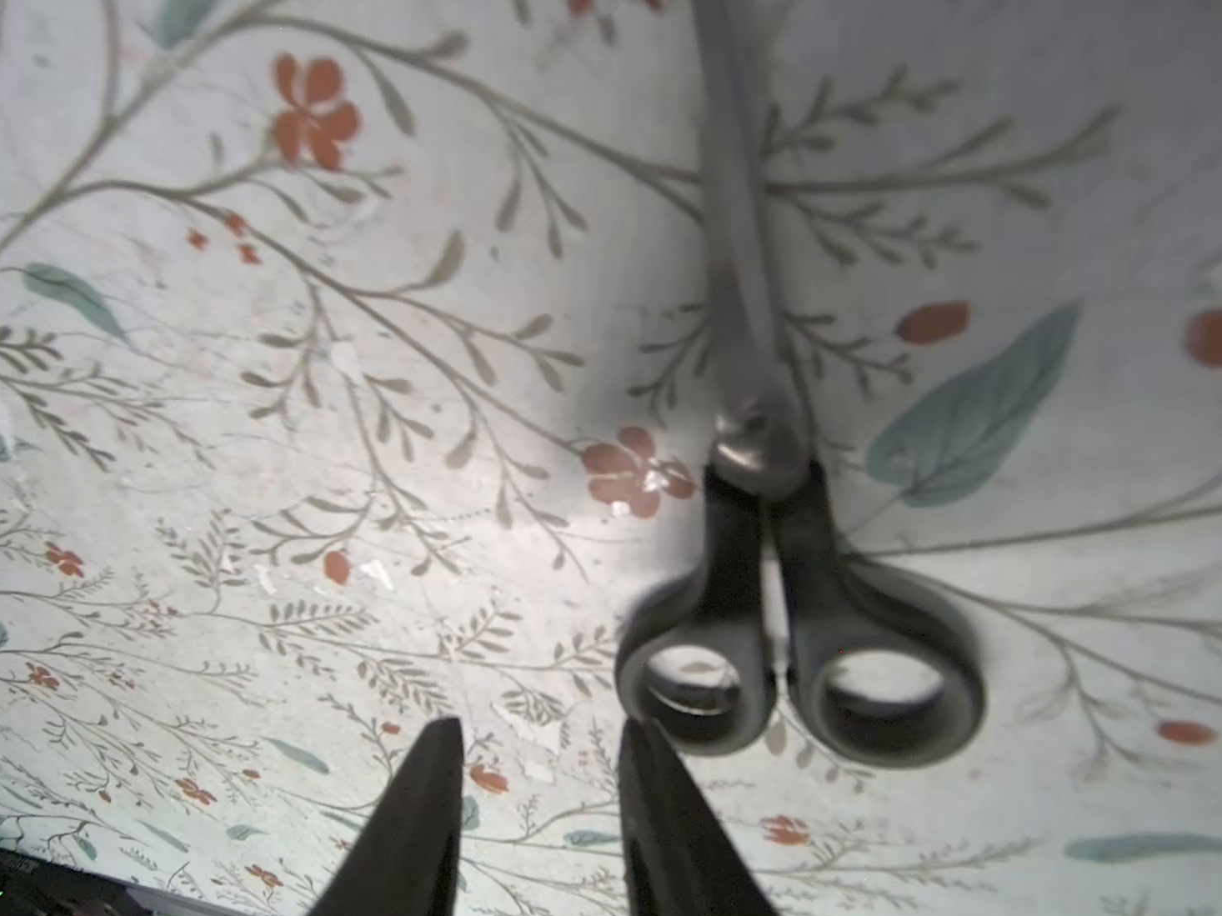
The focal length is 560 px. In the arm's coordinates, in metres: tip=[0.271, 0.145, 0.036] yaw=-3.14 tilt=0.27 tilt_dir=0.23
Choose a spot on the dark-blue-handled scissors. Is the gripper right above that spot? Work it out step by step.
Dark-blue-handled scissors: pixel (701, 615)
Spot straight below the gripper: (590, 604)
Gap right in the image ≈ 0.023 m
Gap up in the image ≈ 0.011 m
Image right, in the arm's axes = (cos(yaw), sin(yaw)) = (cos(-3.14), sin(-3.14)) = (-1.000, -0.002)
Image up, in the arm's axes = (-sin(yaw), cos(yaw)) = (0.002, -1.000)
Move = gap right × image right + gap up × image up = 0.023 × (-1.000, -0.002) + 0.011 × (0.002, -1.000) = (-0.023, -0.011) m
Goal = tip + move = (0.271, 0.145) + (-0.023, -0.011) = (0.248, 0.134) m
Distance to move = √((-0.023)² + (-0.011)²) = 0.025 m
Lined up (within 0.02 m)? 0.025 ≥ 0.02, so no
